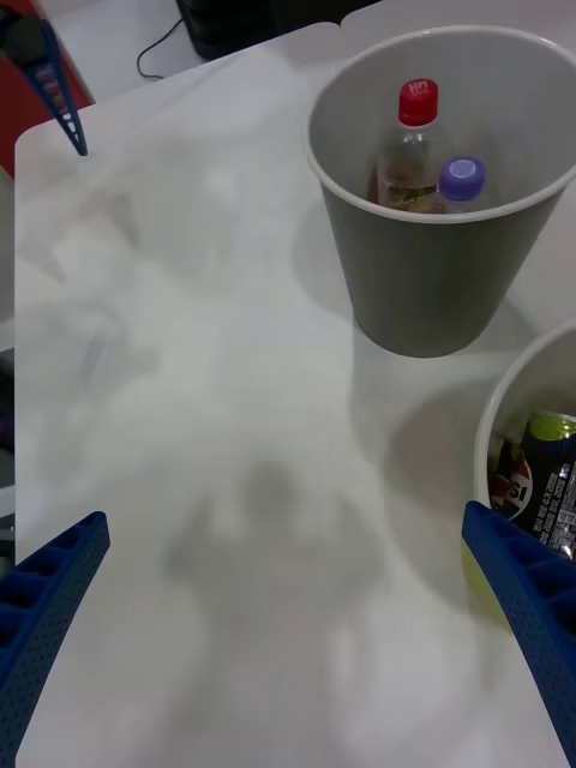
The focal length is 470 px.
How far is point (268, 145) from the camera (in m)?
0.69
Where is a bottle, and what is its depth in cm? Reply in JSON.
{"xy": [411, 163], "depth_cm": 39.8}
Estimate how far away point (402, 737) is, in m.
0.37
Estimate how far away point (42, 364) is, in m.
0.58
